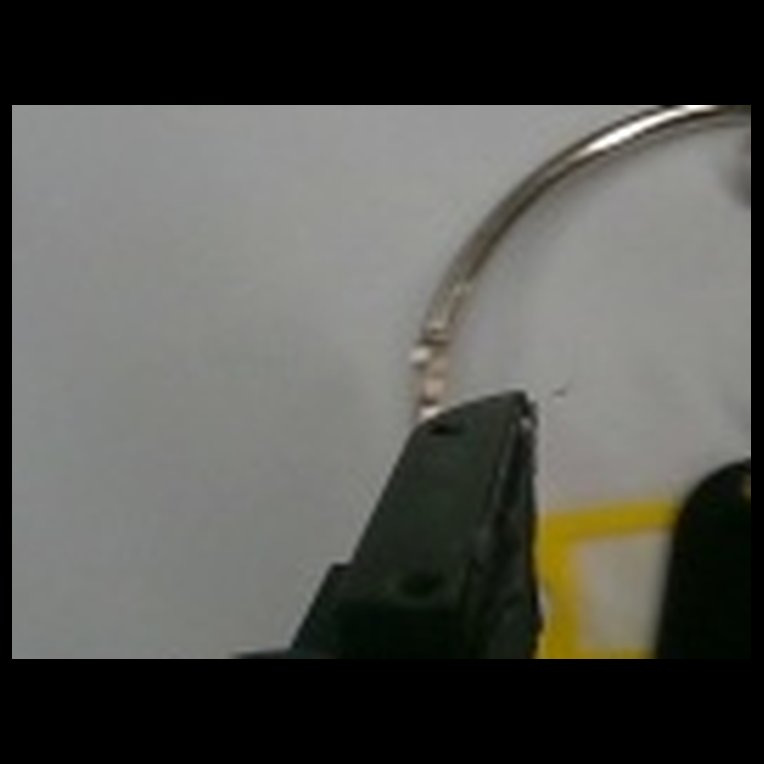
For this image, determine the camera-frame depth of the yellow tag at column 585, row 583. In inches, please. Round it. Approximately 6 inches.
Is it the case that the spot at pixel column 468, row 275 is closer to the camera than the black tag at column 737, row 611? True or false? False.
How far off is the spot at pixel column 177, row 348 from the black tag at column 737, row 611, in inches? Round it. Straight line: 3 inches.
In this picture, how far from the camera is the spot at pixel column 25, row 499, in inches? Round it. About 7 inches.
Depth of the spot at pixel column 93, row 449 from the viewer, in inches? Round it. Estimated at 7 inches.
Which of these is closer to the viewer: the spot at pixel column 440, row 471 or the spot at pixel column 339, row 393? Looks like the spot at pixel column 440, row 471.
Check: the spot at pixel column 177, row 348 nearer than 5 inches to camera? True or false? False.
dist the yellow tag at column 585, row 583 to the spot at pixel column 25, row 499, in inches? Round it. My estimate is 3 inches.
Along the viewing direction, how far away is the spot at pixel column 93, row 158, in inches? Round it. 7 inches or so.
